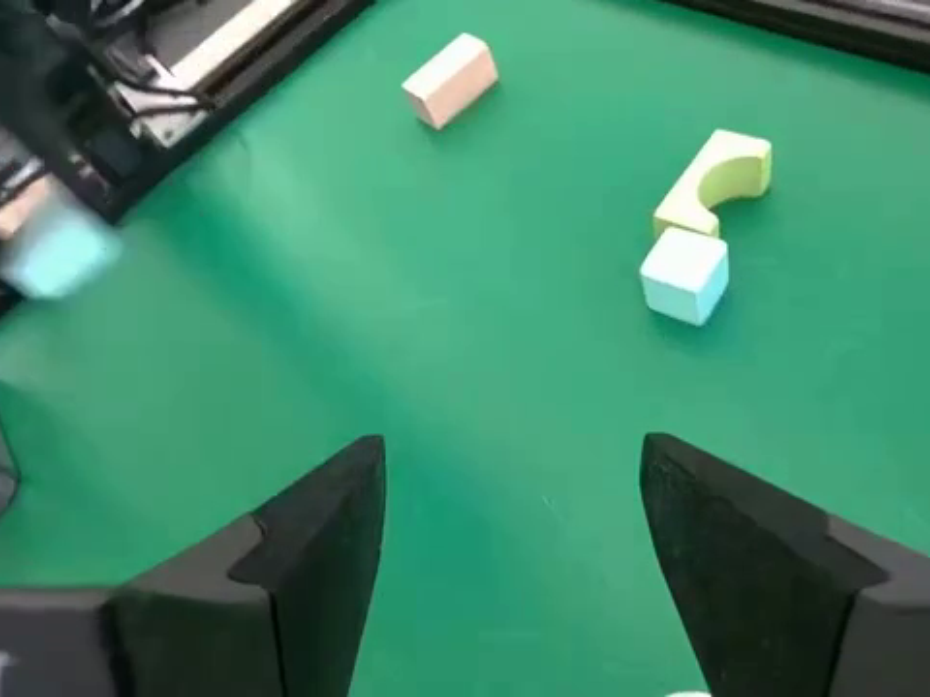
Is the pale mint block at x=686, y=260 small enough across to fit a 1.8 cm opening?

no

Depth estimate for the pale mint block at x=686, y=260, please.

28 cm

